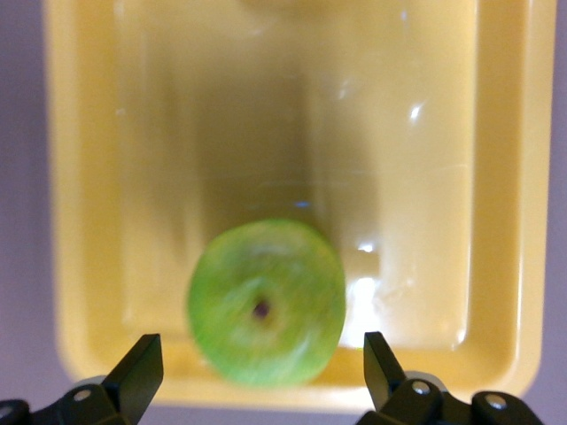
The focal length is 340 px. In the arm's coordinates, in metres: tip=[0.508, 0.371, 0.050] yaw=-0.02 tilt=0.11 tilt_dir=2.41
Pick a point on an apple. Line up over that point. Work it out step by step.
Apple: pixel (265, 303)
Spot straight below the gripper: (263, 338)
Gap right in the picture: about 0.005 m
Gap up in the picture: about 0.024 m
Picture right, in the arm's axes = (cos(yaw), sin(yaw)) = (cos(-0.02), sin(-0.02)) = (1.000, -0.020)
Picture up, in the arm's axes = (-sin(yaw), cos(yaw)) = (0.020, 1.000)
Move = gap right * picture right + gap up * picture up = 0.005 * (1.000, -0.020) + 0.024 * (0.020, 1.000) = (0.005, 0.024) m
Target = tip + move = (0.508, 0.371) + (0.005, 0.024) = (0.513, 0.395) m
Length of the move = sqrt(0.005^2 + 0.024^2) = 0.025 m
Lined up to begin with (within 0.02 m)? 0.025 >= 0.02, so no
